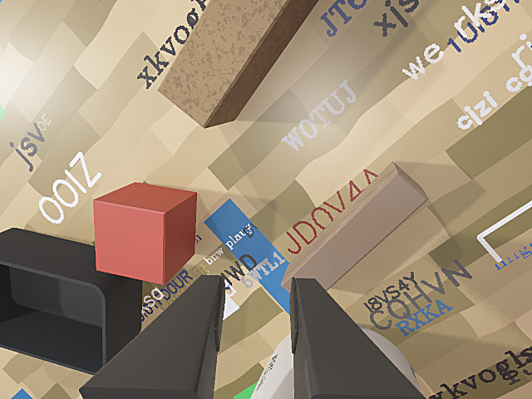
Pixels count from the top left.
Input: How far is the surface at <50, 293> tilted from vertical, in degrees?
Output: 90
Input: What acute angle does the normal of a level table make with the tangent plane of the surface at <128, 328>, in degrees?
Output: 0
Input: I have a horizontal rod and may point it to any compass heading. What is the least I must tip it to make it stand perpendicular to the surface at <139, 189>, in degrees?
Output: 0
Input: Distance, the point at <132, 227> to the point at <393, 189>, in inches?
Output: 4
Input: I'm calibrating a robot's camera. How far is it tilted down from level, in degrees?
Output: 69
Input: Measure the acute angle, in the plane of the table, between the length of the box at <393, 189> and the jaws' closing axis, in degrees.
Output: 53
